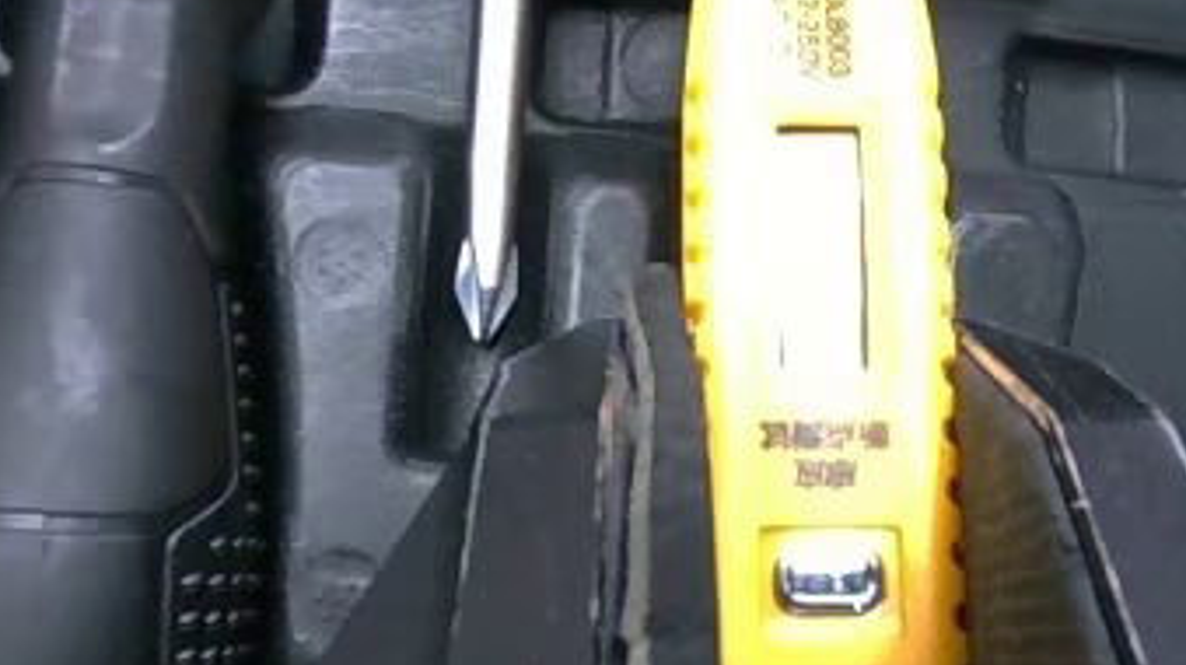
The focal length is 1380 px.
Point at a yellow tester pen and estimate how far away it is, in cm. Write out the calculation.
Location: (820, 110)
Edge pixels: (683, 242), (949, 228)
Size in pixels = √((949 − 683)² + (242 − 228)²) = 266 px
Actual size ≈ 1.8 cm
Distance = focal length × actual size / size in pixels = 1380 × 1.8 / 266 = 9.3 cm
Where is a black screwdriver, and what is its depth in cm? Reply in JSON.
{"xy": [82, 526], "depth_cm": 8.8}
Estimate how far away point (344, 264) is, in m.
0.101
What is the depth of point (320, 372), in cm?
10.0
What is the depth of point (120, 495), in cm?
9.0
